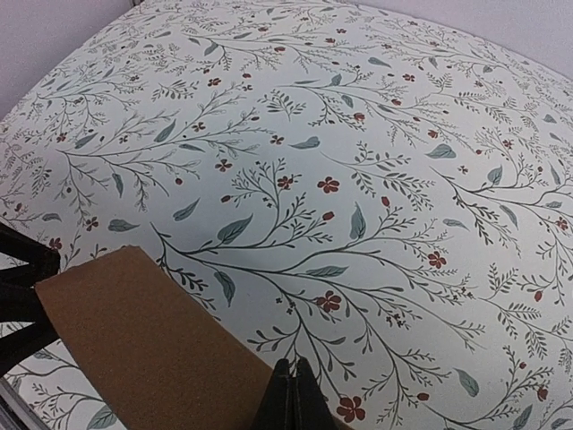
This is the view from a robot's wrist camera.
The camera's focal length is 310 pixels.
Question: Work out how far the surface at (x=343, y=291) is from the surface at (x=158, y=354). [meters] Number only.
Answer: 0.138

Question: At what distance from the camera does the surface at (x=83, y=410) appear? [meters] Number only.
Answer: 0.155

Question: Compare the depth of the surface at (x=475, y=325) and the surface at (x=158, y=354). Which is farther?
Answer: surface at (x=475, y=325)

